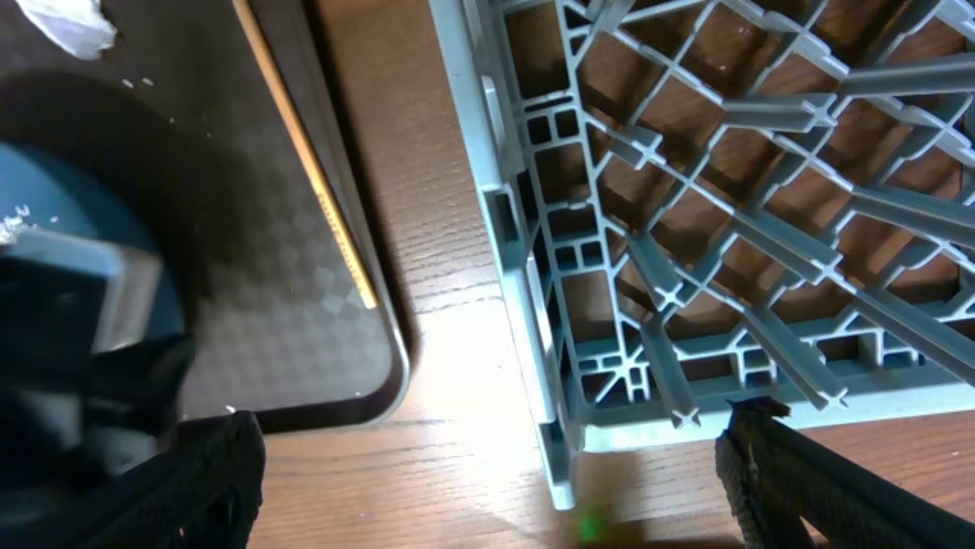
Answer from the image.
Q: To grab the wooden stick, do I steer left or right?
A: Left.
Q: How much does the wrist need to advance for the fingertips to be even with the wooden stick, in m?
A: 0.213 m.
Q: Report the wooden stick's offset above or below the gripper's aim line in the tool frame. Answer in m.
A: 0.072 m up.
